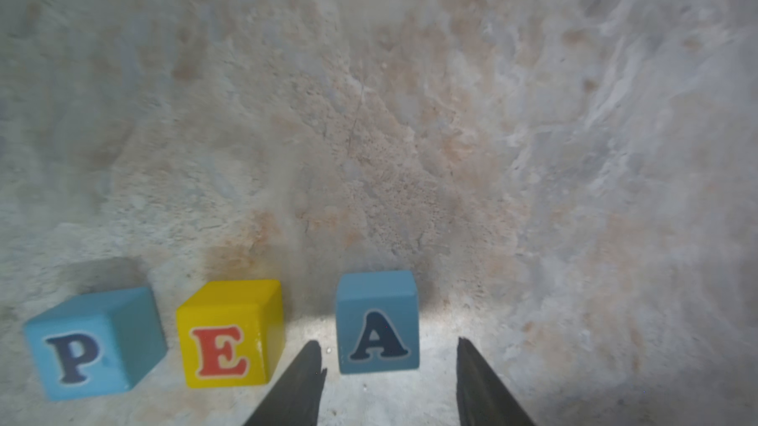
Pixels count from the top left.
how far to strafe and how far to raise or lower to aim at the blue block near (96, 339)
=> Slide 9.8 cm left and 0.4 cm up.
